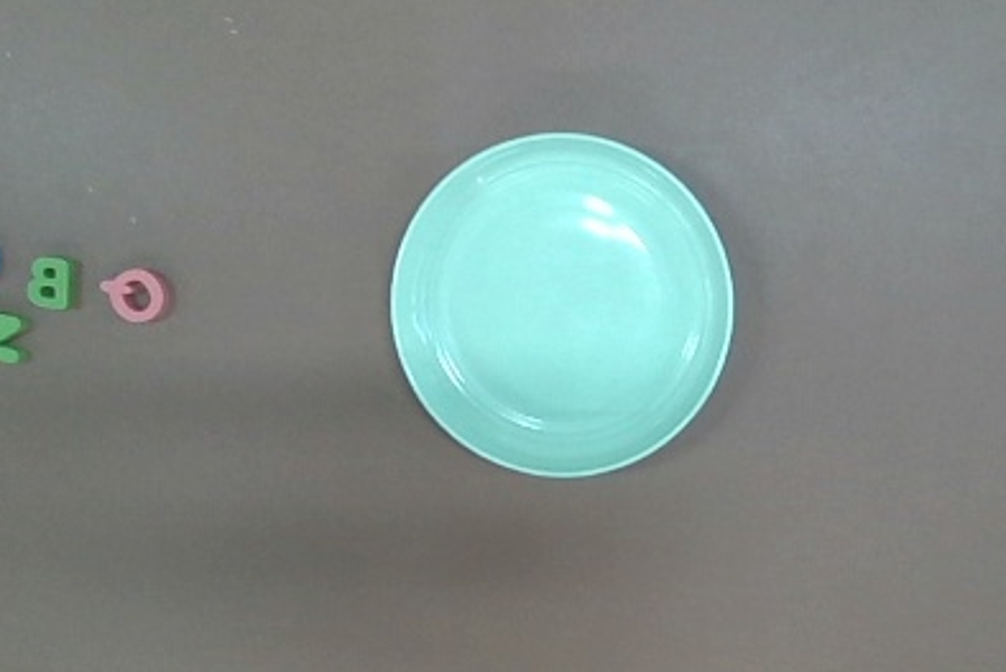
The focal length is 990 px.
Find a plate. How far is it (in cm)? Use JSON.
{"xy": [565, 277], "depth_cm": 58.9}
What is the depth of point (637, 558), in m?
0.62
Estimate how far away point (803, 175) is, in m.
0.58
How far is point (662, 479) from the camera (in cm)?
61.3
